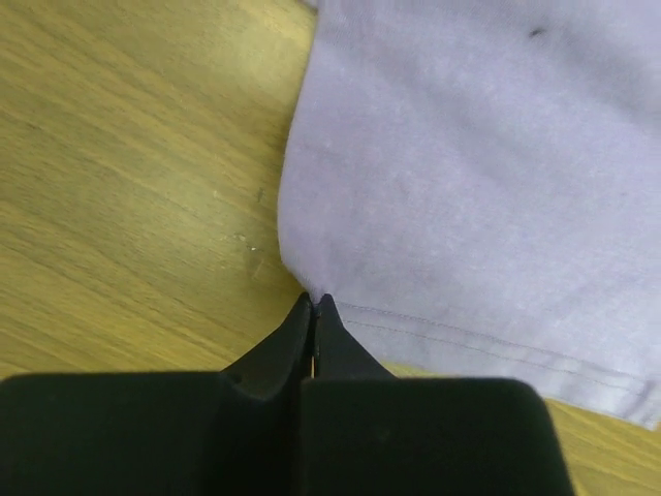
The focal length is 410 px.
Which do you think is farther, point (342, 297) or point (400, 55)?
point (342, 297)

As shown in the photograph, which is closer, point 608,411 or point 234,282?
point 234,282

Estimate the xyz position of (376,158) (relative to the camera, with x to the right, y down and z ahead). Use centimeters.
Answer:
(1.5, -3.3, 14.1)

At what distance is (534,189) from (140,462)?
15.2 cm

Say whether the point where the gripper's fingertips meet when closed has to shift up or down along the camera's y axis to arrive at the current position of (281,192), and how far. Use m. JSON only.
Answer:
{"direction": "up", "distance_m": 0.040}

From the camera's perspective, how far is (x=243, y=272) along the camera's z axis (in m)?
0.154

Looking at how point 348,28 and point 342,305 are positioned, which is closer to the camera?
point 348,28

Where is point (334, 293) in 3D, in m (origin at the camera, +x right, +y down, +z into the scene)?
(0.000, 0.016, 0.158)

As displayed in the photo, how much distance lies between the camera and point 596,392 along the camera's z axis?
180 millimetres

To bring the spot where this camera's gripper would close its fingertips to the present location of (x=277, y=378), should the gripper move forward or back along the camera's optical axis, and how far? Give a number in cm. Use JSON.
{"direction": "back", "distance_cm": 7.4}

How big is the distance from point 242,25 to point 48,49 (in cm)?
6.2

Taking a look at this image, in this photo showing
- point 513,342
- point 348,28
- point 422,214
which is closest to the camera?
point 348,28

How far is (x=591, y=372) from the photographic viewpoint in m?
0.177

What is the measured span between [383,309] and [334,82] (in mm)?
86

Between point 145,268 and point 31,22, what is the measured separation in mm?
84

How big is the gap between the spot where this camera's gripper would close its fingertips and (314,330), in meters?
0.038

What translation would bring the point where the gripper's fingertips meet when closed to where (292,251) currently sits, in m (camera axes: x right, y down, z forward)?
(-0.009, -0.019, 0.002)

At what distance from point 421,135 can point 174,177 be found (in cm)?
8.7

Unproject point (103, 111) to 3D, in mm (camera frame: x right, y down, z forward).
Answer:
(-76, -47, 132)

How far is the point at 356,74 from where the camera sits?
13.2cm

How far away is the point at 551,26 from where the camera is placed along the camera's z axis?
12.7 centimetres

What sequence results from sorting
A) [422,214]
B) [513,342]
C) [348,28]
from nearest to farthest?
[348,28]
[422,214]
[513,342]

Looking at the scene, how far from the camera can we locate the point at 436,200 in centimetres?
14.6

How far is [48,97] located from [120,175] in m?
0.032

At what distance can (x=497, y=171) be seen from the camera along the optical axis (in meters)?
0.144

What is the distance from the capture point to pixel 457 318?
164 mm

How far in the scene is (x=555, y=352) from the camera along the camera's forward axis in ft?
0.565
